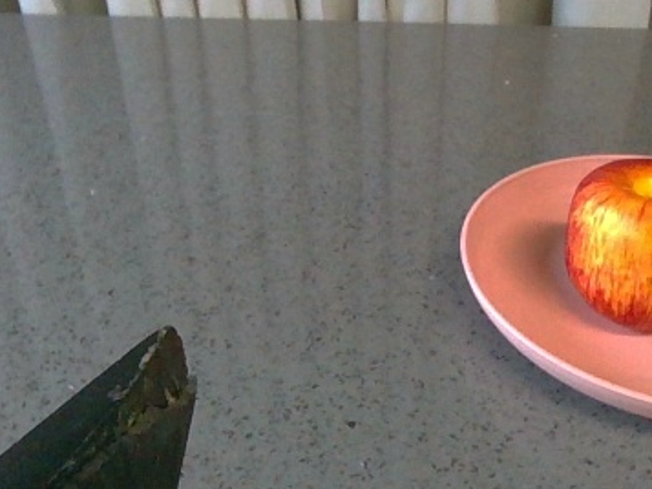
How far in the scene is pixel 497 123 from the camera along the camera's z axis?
52.0cm

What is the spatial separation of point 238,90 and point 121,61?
13.1 cm

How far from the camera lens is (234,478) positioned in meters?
0.276

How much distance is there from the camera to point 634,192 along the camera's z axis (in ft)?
0.951

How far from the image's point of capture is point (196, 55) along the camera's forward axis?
0.660 metres

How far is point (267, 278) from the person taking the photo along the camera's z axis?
377 mm

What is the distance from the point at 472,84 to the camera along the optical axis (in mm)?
582

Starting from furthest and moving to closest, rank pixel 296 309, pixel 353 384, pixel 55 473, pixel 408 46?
pixel 408 46
pixel 296 309
pixel 353 384
pixel 55 473

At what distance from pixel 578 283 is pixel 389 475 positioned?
4.66 inches

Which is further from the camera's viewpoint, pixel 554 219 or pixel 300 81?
pixel 300 81

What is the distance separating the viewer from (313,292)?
0.364m

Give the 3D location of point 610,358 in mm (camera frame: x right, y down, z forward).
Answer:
(122, 49, 305)

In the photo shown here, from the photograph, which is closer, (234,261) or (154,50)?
(234,261)

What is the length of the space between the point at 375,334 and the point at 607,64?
40.9cm

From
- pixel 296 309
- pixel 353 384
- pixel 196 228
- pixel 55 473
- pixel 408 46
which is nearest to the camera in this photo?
pixel 55 473

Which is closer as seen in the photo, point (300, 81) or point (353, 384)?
point (353, 384)

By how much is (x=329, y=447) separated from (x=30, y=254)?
0.693ft

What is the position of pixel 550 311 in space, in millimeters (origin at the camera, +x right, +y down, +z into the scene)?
(104, 31, 331)

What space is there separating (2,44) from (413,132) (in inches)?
16.51

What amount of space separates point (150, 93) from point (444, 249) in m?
0.308

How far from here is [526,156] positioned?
47.6cm

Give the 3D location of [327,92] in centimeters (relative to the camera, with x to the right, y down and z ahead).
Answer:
(0.2, -12.2, 58.0)

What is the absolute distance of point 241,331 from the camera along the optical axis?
0.345 meters
